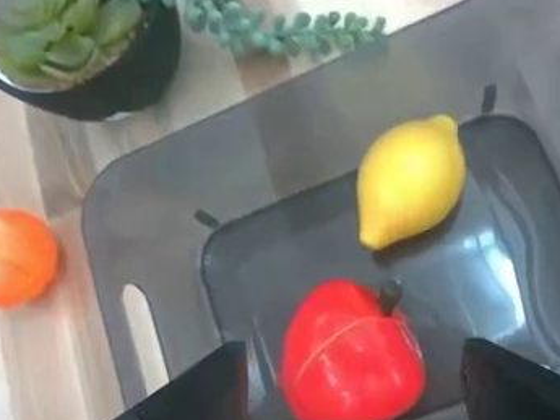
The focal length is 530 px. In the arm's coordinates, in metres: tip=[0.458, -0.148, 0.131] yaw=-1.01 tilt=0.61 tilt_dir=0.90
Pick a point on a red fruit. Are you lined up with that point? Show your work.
Red fruit: at (351, 351)
Where the gripper would land if lowered vertically: (388, 368)
Offset right in the image ≈ -0.013 m
Offset up in the image ≈ 0.006 m
Image right, in the arm's axes = (cos(yaw), sin(yaw)) = (cos(-1.01), sin(-1.01)) = (0.532, -0.847)
Image up, in the arm's axes = (-sin(yaw), cos(yaw)) = (0.847, 0.532)
Move = offset right × image right + offset up × image up = -0.013 × (0.532, -0.847) + 0.006 × (0.847, 0.532) = (-0.002, 0.014) m
New position = tip + move = (0.458, -0.148) + (-0.002, 0.014) = (0.456, -0.134) m
Distance to move = √((-0.002)² + 0.014²) = 0.014 m
Lined up (within 0.02 m)? 0.014 < 0.02, so yes
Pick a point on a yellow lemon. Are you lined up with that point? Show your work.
Yellow lemon: at (413, 180)
Where the gripper would land if lowered vertically: (388, 368)
Offset right in the image ≈ 0.011 m
Offset up in the image ≈ 0.074 m
Image right, in the arm's axes = (cos(yaw), sin(yaw)) = (cos(-1.01), sin(-1.01)) = (0.532, -0.847)
Image up, in the arm's axes = (-sin(yaw), cos(yaw)) = (0.847, 0.532)
Move = offset right × image right + offset up × image up = 0.011 × (0.532, -0.847) + 0.074 × (0.847, 0.532) = (0.069, 0.030) m
New position = tip + move = (0.458, -0.148) + (0.069, 0.030) = (0.527, -0.118) m
Distance to move = √(0.069² + 0.030²) = 0.075 m
Lined up (within 0.02 m)? 0.075 ≥ 0.02, so no
